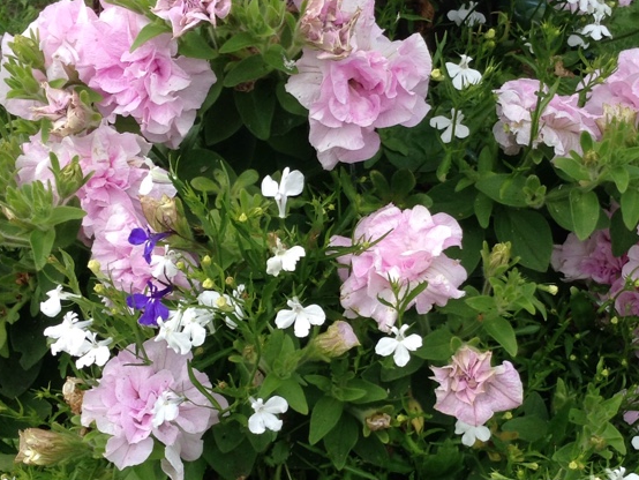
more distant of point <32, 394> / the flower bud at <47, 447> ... Point <32, 394>.
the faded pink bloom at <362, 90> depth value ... 72cm.
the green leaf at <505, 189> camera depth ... 75cm.
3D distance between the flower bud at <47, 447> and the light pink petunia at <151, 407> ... 6cm.
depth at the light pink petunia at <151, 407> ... 68cm.
